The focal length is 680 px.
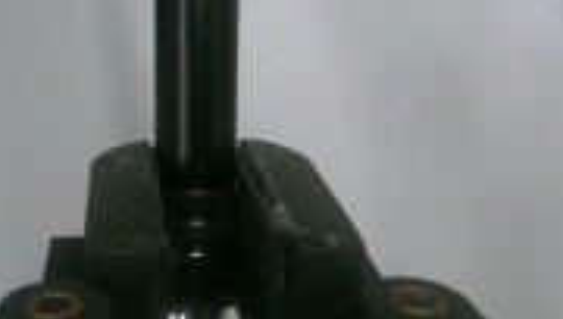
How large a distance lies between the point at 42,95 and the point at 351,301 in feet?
0.541

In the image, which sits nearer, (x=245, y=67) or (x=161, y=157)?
(x=161, y=157)

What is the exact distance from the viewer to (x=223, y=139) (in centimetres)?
9.1

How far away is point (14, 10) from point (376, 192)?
0.438 feet

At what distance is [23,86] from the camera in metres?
0.215

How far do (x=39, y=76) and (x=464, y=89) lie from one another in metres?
0.130

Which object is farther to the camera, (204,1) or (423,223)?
(423,223)

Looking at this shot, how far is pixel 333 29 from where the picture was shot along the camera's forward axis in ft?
0.712

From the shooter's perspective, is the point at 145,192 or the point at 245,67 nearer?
the point at 145,192

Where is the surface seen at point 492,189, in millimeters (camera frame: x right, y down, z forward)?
(56, 9, 200)

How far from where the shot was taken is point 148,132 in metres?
0.208

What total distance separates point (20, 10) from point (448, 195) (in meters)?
0.149

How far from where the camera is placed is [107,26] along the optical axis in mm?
220

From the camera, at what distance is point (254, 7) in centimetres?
22.0

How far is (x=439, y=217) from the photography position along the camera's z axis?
19.7cm

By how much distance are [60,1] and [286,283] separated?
179mm

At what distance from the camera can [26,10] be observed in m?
0.224

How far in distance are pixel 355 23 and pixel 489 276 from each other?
0.083 m

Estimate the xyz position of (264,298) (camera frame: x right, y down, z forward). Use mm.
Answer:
(-2, 17, 81)

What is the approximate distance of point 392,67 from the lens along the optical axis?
21.2cm

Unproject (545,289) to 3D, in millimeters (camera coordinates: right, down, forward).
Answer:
(67, 34, 191)
